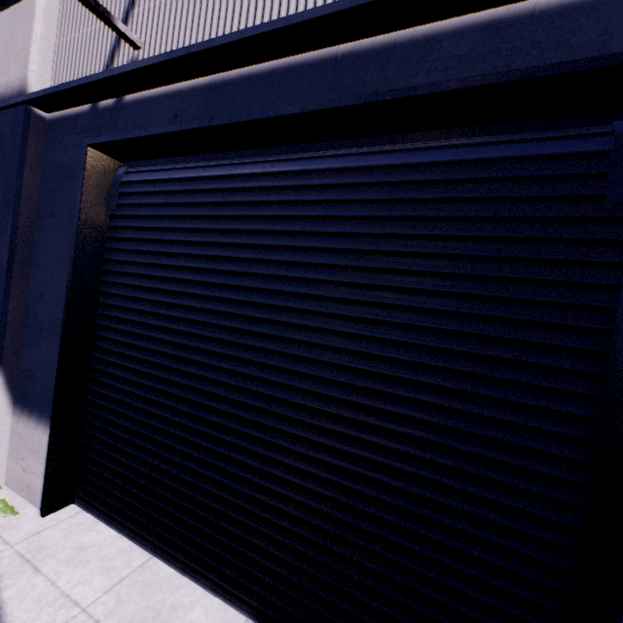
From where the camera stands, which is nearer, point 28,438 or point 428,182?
point 428,182

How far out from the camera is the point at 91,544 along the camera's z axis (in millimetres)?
3389

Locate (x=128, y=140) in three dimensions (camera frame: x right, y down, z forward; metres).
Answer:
(-1.94, -1.82, 3.31)

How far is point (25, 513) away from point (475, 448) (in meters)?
4.99

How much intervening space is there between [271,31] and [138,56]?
6.36 feet

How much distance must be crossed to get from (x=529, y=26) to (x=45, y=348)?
17.9 feet

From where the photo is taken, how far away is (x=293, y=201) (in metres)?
2.81

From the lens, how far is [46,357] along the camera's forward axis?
3.83 m

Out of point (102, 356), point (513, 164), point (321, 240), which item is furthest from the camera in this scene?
point (102, 356)

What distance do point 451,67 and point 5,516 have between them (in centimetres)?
617

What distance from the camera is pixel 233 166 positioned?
3.14 metres

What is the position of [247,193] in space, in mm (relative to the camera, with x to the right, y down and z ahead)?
(-619, -1149, 3025)

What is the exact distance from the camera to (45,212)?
3.96 metres

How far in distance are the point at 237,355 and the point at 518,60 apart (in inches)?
117

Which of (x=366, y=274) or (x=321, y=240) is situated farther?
(x=321, y=240)

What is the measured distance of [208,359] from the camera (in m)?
3.15

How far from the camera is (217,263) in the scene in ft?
10.3

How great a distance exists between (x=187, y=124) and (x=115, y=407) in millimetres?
3226

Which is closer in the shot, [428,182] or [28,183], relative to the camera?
[428,182]

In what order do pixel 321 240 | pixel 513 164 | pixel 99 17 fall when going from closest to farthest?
pixel 513 164
pixel 321 240
pixel 99 17

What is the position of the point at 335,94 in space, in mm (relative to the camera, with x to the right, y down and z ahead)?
(181, -1645, 2365)

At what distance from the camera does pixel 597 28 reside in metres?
1.73

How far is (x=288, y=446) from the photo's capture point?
274 cm
